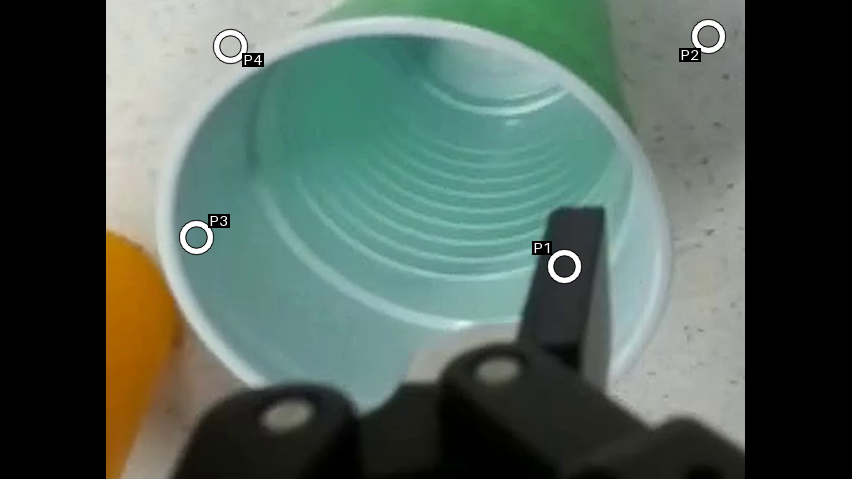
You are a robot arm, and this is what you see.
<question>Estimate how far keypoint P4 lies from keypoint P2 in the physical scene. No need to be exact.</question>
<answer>0.13 m</answer>
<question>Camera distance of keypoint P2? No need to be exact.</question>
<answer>0.32 m</answer>
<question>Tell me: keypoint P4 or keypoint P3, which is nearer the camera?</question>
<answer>Keypoint P3</answer>
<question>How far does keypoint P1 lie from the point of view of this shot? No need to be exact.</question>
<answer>0.14 m</answer>
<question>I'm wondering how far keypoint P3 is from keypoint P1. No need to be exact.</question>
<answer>0.11 m</answer>
